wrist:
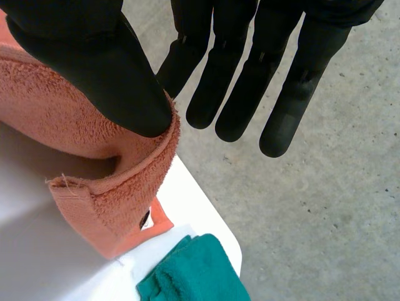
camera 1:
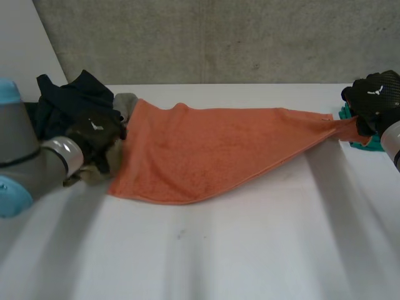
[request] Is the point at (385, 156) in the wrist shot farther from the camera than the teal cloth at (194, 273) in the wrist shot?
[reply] Yes
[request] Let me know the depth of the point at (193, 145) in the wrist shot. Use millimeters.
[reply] 673 millimetres
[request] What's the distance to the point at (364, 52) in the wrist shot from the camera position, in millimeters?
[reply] 530 millimetres
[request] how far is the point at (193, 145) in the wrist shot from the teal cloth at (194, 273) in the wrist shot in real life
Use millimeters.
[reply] 380 millimetres
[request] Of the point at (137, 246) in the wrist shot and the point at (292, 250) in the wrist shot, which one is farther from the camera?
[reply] The point at (292, 250) in the wrist shot
